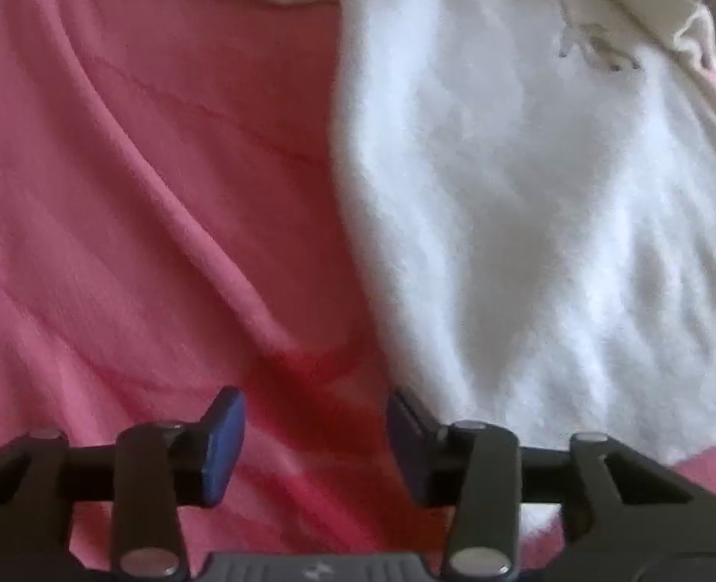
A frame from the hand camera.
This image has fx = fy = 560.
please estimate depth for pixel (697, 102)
~419 millimetres.

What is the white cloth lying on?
A pink and red fabric

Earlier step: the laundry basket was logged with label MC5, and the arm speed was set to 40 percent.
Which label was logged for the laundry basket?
The laundry basket was logged with label MC5.

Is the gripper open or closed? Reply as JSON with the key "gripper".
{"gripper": "open"}

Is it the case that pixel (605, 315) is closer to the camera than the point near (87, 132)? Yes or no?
No.

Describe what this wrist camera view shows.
A piece of white, soft-looking fabric lies over a pink fabric with darker red areas and some creases. The dark jaws of a gripper are visible along the bottom edge, and there is a small grey mark or print on the white cloth near the top.

